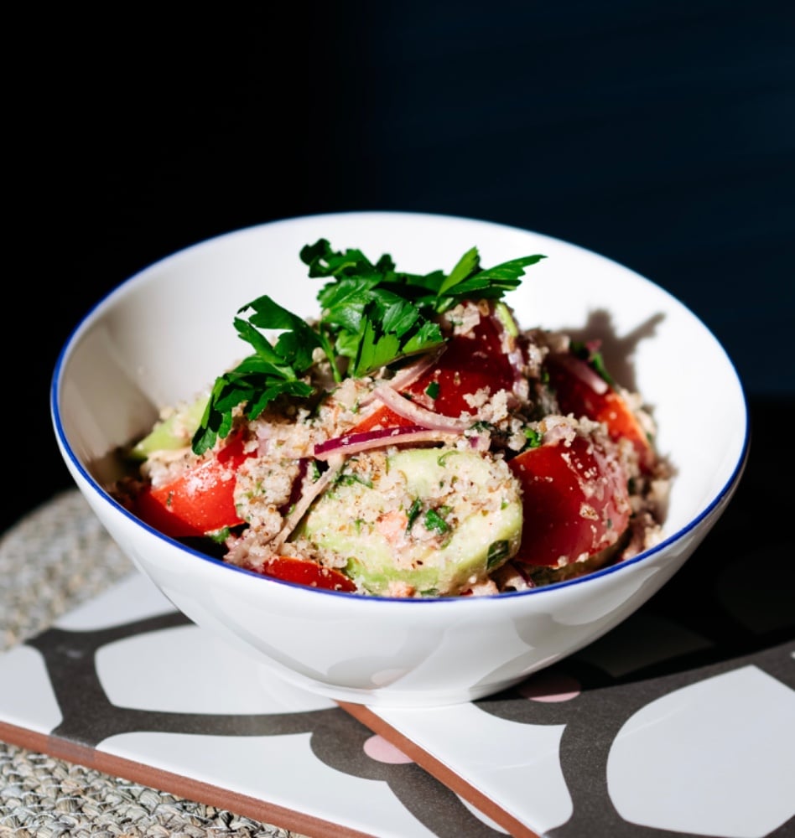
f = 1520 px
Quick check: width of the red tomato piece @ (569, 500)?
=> Just about 3.0 centimetres.
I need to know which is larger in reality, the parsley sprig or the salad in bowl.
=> The salad in bowl, I'd say.
